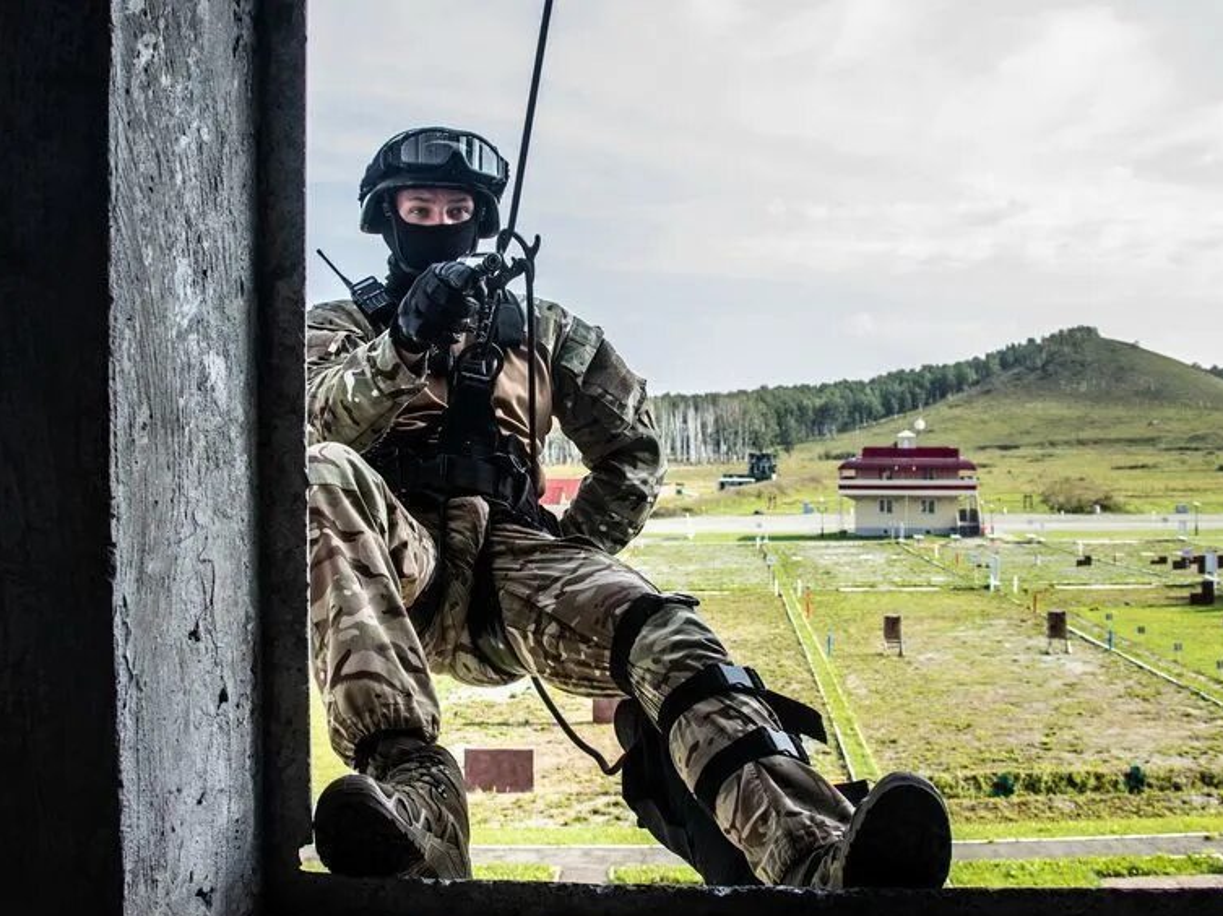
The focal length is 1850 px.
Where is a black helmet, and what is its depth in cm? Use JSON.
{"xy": [434, 172], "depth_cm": 356.3}
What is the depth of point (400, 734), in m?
2.660
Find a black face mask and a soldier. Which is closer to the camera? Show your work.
Black face mask: at (429, 242), depth ≈ 360.8 cm
Soldier: at (528, 577), depth ≈ 315.1 cm
Compare the depths: 315.1 < 360.8
Closer to the camera: soldier
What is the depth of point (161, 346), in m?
1.973
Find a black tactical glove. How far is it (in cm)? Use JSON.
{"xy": [436, 307], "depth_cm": 306.9}
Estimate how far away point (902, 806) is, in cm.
216.2
